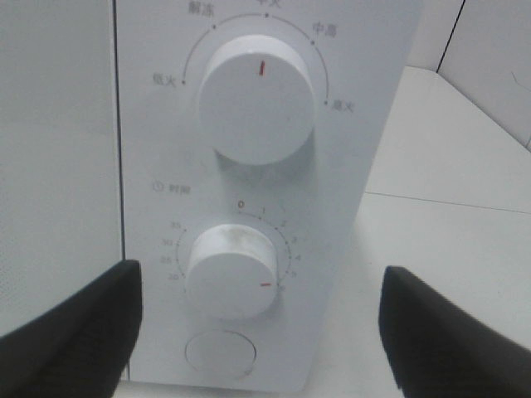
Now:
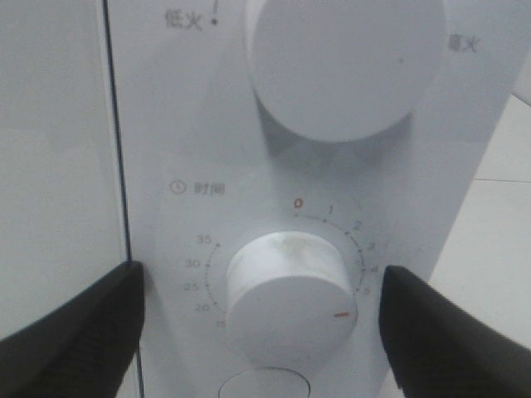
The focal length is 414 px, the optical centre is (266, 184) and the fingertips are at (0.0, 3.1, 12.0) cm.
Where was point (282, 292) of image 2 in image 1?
[223, 264]
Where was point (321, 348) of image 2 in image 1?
[253, 310]
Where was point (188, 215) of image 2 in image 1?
[165, 207]
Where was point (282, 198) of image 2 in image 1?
[230, 200]
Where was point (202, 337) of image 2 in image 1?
[172, 300]
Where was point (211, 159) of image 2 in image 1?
[180, 169]
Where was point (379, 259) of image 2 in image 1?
[300, 249]
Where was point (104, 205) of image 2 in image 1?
[108, 195]
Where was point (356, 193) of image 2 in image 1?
[281, 200]
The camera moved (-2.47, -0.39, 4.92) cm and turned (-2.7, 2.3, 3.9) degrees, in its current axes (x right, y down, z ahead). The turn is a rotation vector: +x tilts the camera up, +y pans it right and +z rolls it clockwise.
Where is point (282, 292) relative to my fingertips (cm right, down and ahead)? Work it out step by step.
Same point in image 1: (223, 264)
Lens distortion: small
Without the rotation = (223, 264) rotated by (2.7, -2.3, -3.9) degrees = (211, 248)
Shift in x = 211 - 282 = -71 px
Pixels from centre = 211 - 266 = -55 px
Depth = (focal length * move right - pixels from centre * move ahead) / shift = (414 * (-2.47) - (-55) * 4.92) / (-71) = (-1022.58 - (-270.6)) / (-71) = -751.98 / (-71) = 10.6 cm
Right of the camera = (x - centre x) * depth / focal length = (282 - 266) * 10.6 / 414 = 0.4 cm
Down from the camera = (y - centre y) * depth / focal length = (292 - 184) * 10.6 / 414 = 2.8 cm
Offset = (right, down, depth) - fingertips = (0.4, 2.8, 10.6) - (0.0, 3.1, 12.0) = (0.4, -0.3, -1.4) cm
Between the fingers? yes
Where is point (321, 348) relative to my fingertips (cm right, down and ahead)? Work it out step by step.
Same point in image 1: (253, 310)
Lens distortion: small
Without the rotation = (253, 310) rotated by (2.7, -2.3, -3.9) degrees = (244, 290)
Shift in x = 244 - 321 = -77 px
Pixels from centre = 244 - 266 = -22 px
Depth = (focal length * move right - pixels from centre * move ahead) / shift = (414 * (-2.47) - (-22) * 4.92) / (-77) = (-1022.58 - (-108.24)) / (-77) = -914.34 / (-77) = 11.9 cm
Right of the camera = (x - centre x) * depth / focal length = (321 - 266) * 11.9 / 414 = 1.6 cm
Down from the camera = (y - centre y) * depth / focal length = (348 - 184) * 11.9 / 414 = 4.7 cm
Offset = (right, down, depth) - fingertips = (1.6, 4.7, 11.9) - (0.0, 3.1, 12.0) = (1.6, 1.6, -0.1) cm
Between the fingers? maybe
